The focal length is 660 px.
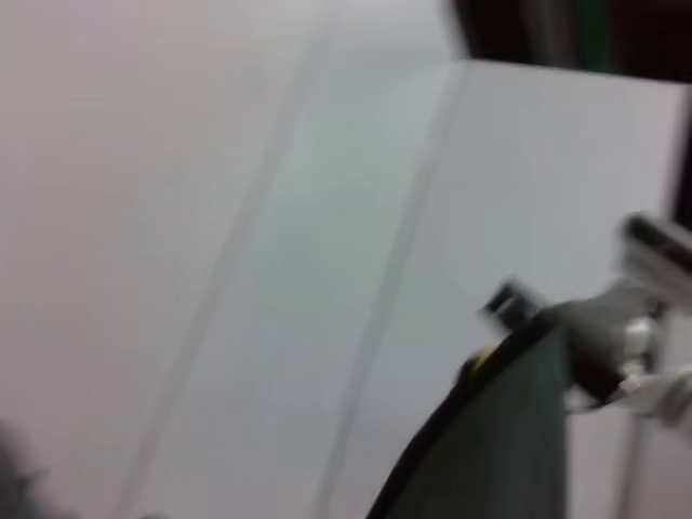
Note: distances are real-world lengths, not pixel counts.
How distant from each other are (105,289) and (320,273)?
347mm

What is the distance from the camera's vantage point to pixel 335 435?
963mm

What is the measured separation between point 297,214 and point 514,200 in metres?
0.450

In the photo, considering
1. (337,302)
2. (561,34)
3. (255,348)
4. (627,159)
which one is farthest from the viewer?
(561,34)

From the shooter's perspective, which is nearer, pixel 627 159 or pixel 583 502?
pixel 583 502

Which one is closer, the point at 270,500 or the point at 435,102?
the point at 270,500

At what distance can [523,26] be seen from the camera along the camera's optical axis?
2851mm

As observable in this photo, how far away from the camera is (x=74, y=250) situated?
55.4cm

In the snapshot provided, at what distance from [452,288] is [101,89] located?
65.9 cm

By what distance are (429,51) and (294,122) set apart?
1.317ft

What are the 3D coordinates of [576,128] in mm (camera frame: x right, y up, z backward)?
(407, 232, -1139)

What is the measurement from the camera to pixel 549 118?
1.158 metres

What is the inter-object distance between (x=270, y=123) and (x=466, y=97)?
56.9 cm

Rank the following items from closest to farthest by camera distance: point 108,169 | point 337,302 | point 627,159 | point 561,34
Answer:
1. point 108,169
2. point 337,302
3. point 627,159
4. point 561,34

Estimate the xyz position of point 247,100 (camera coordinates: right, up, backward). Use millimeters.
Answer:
(-100, 178, -719)

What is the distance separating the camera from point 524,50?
297.6 cm

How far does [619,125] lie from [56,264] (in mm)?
942

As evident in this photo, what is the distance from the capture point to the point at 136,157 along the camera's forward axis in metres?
0.601

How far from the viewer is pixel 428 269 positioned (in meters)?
1.084

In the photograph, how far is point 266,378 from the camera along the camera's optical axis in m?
0.799

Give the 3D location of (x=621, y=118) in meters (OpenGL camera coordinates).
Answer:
(0.479, 0.246, -1.130)

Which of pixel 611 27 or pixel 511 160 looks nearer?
pixel 511 160

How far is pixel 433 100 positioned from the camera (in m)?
1.123
